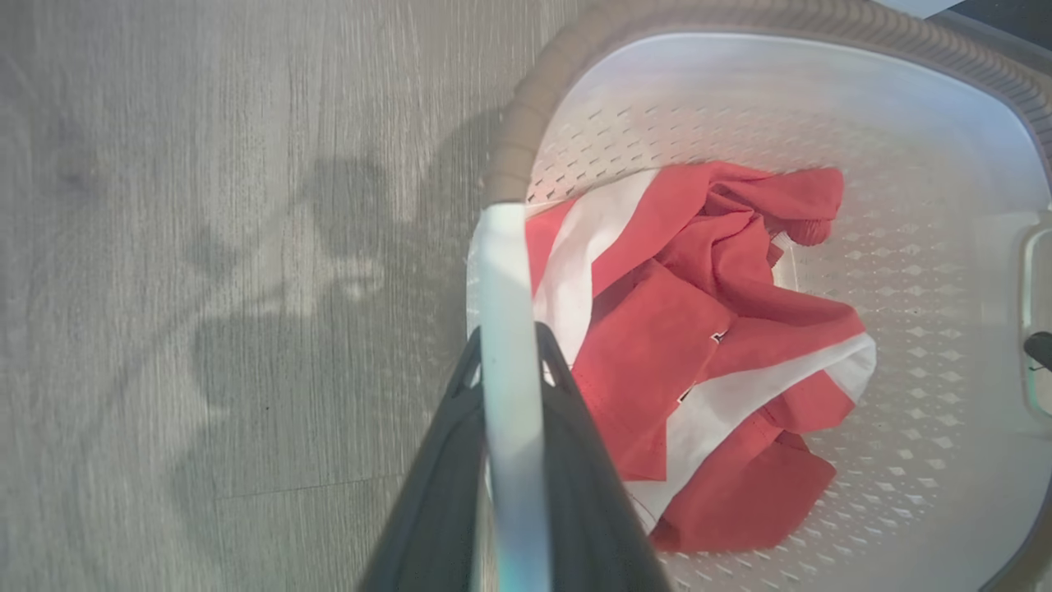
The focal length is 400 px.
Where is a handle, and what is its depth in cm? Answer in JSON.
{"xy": [510, 288], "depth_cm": 8.0}
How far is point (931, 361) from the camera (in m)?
0.219
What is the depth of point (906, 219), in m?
0.218
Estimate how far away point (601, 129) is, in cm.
15.9
